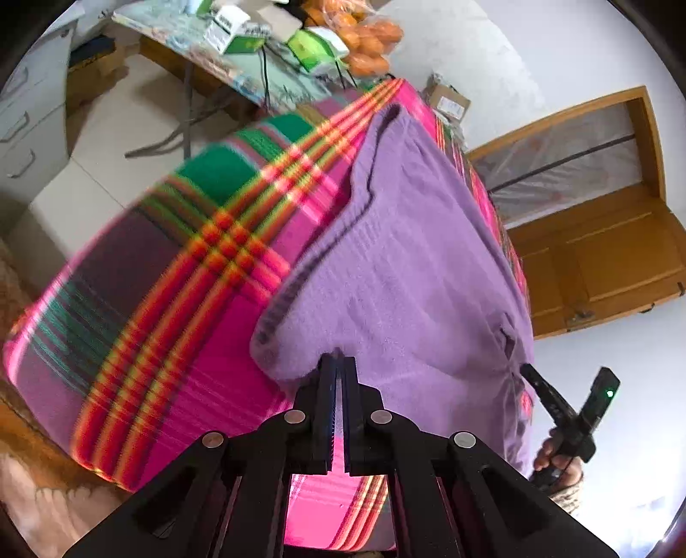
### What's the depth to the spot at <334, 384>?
Approx. 10.1 centimetres.

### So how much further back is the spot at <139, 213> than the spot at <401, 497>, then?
Approx. 3.8 centimetres.

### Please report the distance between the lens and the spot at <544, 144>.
Approx. 112.4 centimetres.

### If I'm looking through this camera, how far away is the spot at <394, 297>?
Approx. 16.3 centimetres.

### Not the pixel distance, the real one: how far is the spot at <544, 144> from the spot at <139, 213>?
Approx. 198.1 centimetres.

